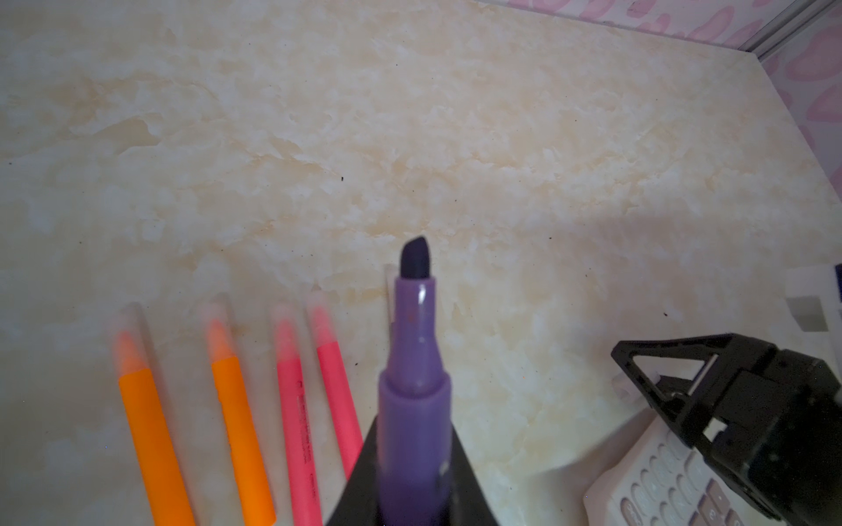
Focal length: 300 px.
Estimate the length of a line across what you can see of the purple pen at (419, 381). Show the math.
Real size: about 1.5 cm
Edges: (379, 381), (450, 381)
Apparent size = 450 - 379 = 71 px
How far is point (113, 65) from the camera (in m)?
0.24
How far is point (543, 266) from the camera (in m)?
0.27
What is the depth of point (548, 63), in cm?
36.6
